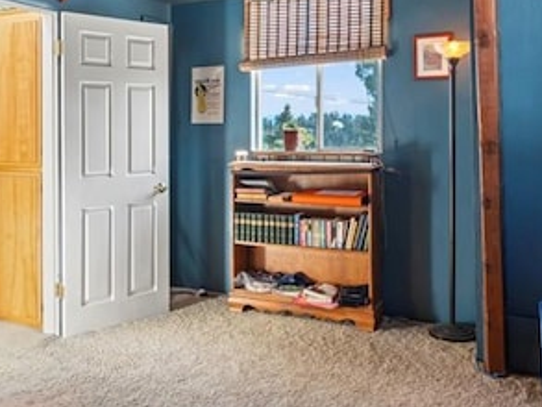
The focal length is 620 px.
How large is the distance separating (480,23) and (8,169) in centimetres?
304

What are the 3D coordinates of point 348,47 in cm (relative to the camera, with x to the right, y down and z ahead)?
(53, -108, 420)

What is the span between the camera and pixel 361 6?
4144 millimetres

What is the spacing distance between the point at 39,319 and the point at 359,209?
85.4 inches

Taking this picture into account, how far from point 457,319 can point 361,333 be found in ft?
2.17

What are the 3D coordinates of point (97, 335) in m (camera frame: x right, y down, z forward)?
(-1.08, 0.81, 3.89)

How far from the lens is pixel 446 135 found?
4.05 meters

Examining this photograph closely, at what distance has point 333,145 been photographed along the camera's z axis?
4449 millimetres

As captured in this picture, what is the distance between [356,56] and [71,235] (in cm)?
220

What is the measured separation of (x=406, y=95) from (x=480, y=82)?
1.03m

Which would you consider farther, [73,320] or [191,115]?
[191,115]

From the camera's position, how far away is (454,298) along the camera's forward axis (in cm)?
409

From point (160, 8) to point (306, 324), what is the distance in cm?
260

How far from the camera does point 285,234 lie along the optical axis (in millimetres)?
4259

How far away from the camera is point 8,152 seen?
404cm

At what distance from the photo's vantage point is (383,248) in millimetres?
4303

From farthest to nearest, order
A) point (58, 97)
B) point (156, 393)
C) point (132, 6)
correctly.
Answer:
point (132, 6), point (58, 97), point (156, 393)

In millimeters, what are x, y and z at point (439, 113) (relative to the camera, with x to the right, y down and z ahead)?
(1086, -591, 4046)

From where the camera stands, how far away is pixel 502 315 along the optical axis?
3.24 m

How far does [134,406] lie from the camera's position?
2.93 meters

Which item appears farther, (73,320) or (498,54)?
(73,320)

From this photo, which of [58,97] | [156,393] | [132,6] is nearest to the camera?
[156,393]

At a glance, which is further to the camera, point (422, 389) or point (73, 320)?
point (73, 320)
